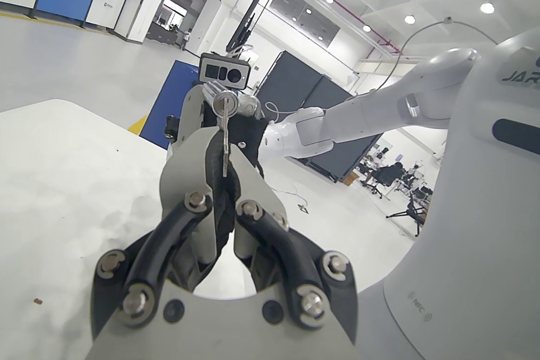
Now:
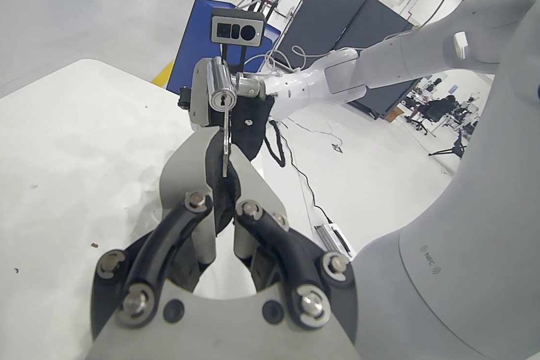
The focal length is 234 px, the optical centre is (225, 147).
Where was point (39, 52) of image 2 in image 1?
[5, 95]
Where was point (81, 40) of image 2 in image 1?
[53, 89]
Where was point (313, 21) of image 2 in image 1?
[276, 93]
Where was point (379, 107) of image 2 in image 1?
[337, 170]
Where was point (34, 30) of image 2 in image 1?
[5, 73]
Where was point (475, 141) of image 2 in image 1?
[440, 183]
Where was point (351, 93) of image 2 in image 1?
[321, 146]
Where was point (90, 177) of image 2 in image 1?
[44, 219]
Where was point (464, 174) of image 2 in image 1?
[436, 215]
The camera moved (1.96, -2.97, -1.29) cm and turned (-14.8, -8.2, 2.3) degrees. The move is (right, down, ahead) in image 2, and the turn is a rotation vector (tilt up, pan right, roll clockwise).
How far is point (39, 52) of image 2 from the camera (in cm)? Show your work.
Same point in image 1: (5, 95)
Lens distortion: too large to triangulate
Depth ≈ 166.5 cm
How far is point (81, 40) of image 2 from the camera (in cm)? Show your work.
Same point in image 1: (53, 89)
Lens distortion: too large to triangulate
Depth ≈ 204.8 cm
